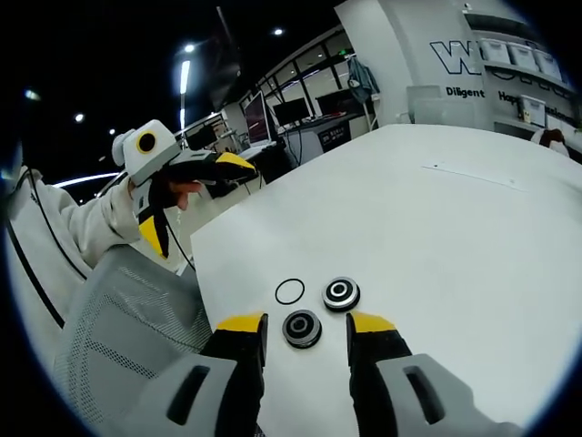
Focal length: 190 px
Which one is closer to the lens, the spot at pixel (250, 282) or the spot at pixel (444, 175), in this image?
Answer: Of the spot at pixel (250, 282) and the spot at pixel (444, 175), the shallower in depth is the spot at pixel (250, 282).
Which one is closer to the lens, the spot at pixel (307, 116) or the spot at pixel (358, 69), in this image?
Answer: Of the spot at pixel (307, 116) and the spot at pixel (358, 69), the shallower in depth is the spot at pixel (358, 69).
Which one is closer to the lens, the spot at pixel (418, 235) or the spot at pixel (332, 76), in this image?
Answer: Of the spot at pixel (418, 235) and the spot at pixel (332, 76), the shallower in depth is the spot at pixel (418, 235).
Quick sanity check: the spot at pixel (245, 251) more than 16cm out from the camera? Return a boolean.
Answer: True
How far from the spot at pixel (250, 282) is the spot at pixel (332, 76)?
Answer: The spot at pixel (250, 282) lies at a distance from the spot at pixel (332, 76) of about 391.4cm.
